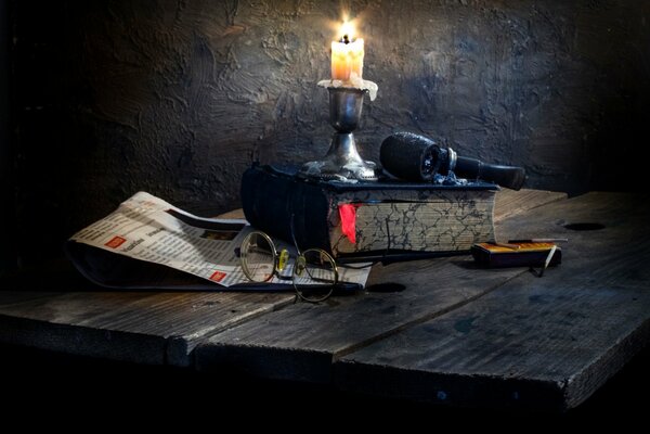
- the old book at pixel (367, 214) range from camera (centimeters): 137.0
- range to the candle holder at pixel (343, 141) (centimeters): 150.7
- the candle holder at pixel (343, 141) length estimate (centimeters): 9.3
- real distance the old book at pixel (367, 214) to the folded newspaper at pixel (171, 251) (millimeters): 183
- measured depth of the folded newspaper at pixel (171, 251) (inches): 53.3
